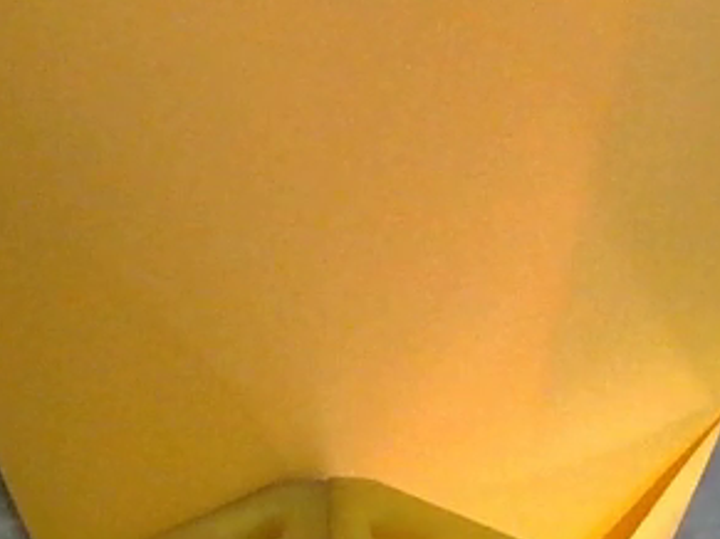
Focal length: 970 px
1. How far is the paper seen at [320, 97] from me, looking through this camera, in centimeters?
Approx. 7.6 cm.
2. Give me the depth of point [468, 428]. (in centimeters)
Approx. 10.8 cm.
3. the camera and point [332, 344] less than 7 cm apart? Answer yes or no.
No.
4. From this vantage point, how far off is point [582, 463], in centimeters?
Approx. 13.0 cm.
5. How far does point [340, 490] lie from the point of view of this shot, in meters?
Approx. 0.089 m.
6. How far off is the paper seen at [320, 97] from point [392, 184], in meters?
Approx. 0.013 m.
